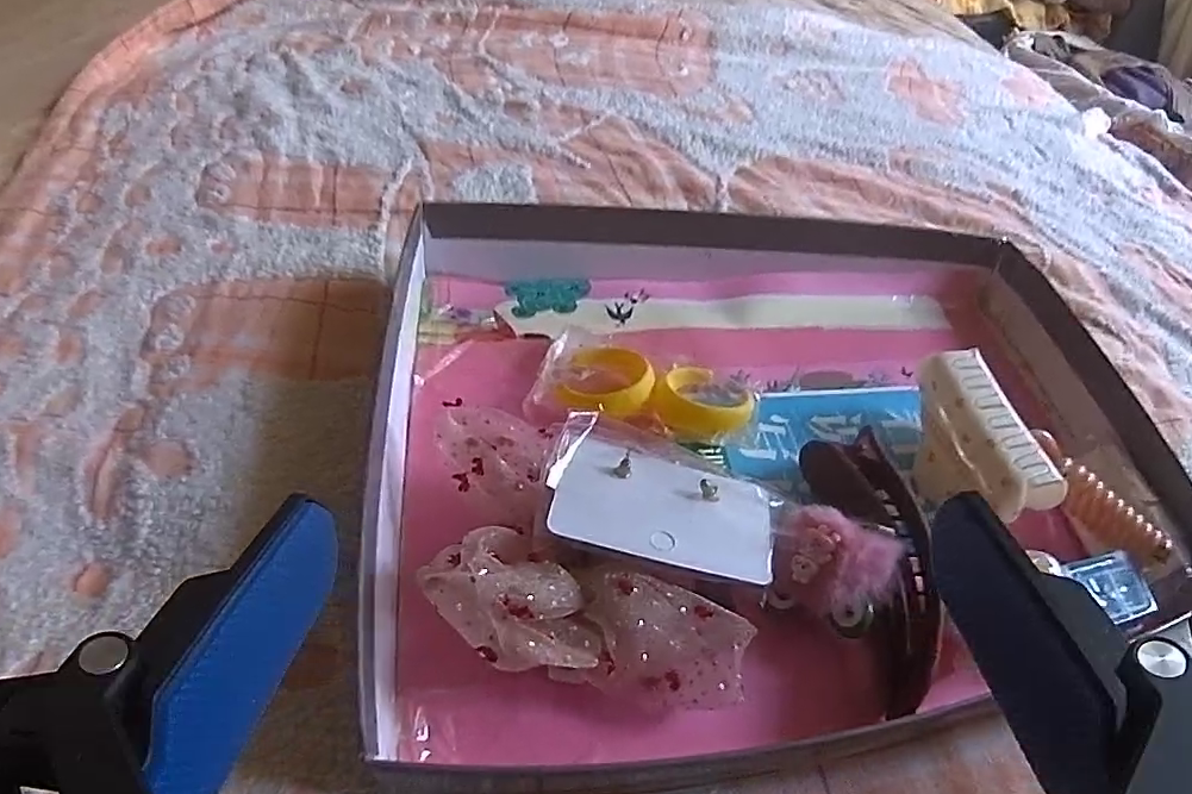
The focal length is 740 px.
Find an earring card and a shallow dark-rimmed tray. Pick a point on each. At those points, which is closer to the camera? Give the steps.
Earring card: pixel (660, 525), depth ≈ 19.9 cm
Shallow dark-rimmed tray: pixel (700, 229), depth ≈ 32.8 cm
Depths: 19.9 < 32.8
Answer: earring card
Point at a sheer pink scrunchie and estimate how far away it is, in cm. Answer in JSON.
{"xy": [581, 614], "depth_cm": 17.7}
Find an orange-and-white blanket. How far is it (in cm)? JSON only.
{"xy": [154, 260], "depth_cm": 29.8}
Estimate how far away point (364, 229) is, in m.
0.340
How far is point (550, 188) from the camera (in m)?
0.391
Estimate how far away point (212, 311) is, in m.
0.277
